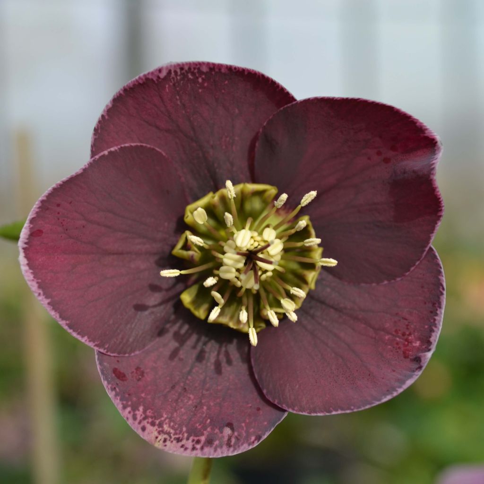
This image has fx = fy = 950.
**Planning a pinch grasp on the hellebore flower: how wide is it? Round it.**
About 6 centimeters, judging by the image.

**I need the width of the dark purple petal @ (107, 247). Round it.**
Somewhere near 3 centimeters.

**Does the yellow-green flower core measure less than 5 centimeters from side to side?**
Yes.

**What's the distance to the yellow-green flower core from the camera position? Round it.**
Depth: 16 centimeters.

